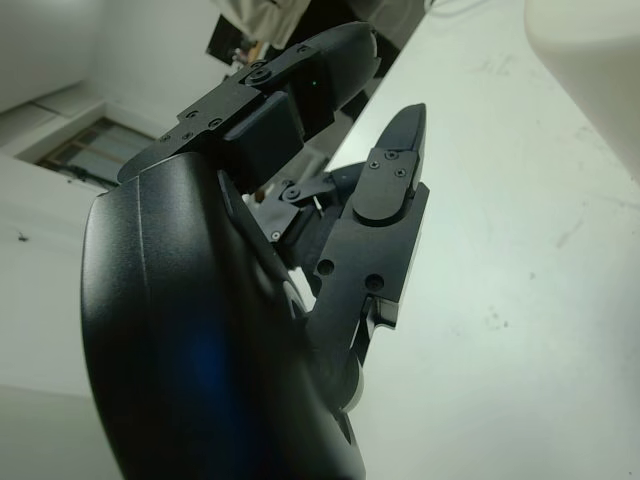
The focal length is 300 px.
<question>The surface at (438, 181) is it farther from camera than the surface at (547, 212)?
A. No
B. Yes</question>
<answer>B. Yes</answer>
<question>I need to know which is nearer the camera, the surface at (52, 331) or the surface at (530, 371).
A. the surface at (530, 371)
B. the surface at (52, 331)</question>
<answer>A. the surface at (530, 371)</answer>
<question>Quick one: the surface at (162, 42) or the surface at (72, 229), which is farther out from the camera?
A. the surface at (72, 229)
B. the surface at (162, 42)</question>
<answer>B. the surface at (162, 42)</answer>
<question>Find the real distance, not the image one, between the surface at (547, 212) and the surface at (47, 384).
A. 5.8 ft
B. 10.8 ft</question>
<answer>A. 5.8 ft</answer>
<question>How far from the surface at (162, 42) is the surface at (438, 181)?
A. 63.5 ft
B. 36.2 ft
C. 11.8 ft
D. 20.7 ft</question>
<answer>C. 11.8 ft</answer>
